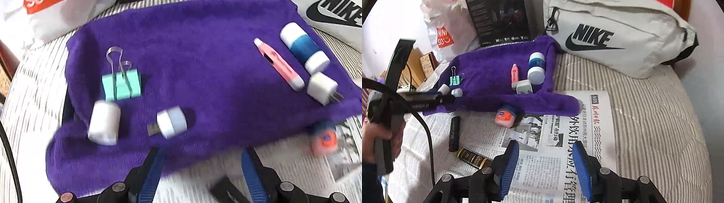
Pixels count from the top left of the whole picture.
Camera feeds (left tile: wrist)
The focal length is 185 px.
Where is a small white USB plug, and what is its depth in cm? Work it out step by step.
Pixel: (171, 122)
Edge pixels: (161, 111), (171, 137)
Apparent size = √((171 − 161)² + (137 − 111)²) = 28 px
Physical size ≈ 2.5 cm
Depth = focal length × physical size / apparent size = 185 × 2.5 / 28 = 16.5 cm
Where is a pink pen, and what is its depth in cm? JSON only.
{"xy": [279, 62], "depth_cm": 21.2}
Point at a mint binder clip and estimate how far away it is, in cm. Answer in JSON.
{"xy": [121, 84], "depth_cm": 18.2}
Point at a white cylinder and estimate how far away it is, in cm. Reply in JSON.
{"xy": [104, 124], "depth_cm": 14.7}
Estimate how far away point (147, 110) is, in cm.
18.3
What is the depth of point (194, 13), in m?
0.246
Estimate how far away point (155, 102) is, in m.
0.188
